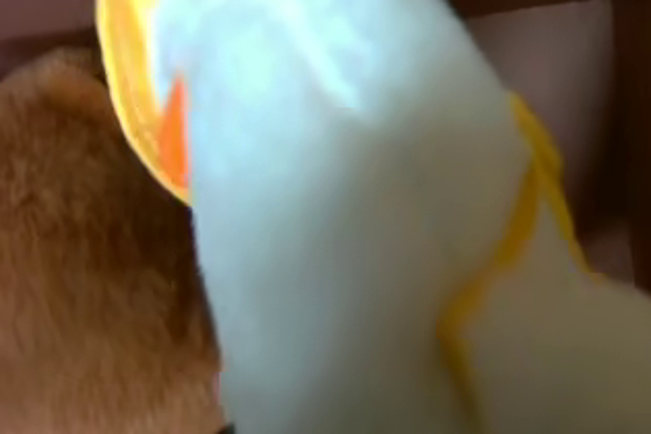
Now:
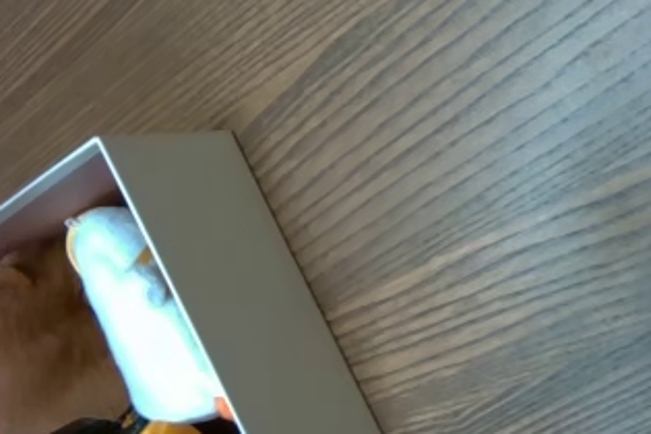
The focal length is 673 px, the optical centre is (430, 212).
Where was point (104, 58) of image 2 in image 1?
out of view
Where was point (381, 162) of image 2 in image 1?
out of view
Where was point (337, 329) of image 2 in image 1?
out of view
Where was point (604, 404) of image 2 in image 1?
out of view
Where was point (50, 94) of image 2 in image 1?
out of view
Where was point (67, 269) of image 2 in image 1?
hidden
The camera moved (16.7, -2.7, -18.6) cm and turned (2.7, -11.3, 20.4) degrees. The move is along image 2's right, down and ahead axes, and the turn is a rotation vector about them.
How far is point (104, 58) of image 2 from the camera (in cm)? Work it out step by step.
Match in image 1: out of view, so can't triangulate
Depth by eye ≈ 38.4 cm
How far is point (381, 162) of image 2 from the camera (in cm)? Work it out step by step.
Match in image 1: out of view, so can't triangulate
Depth by eye ≈ 33.3 cm
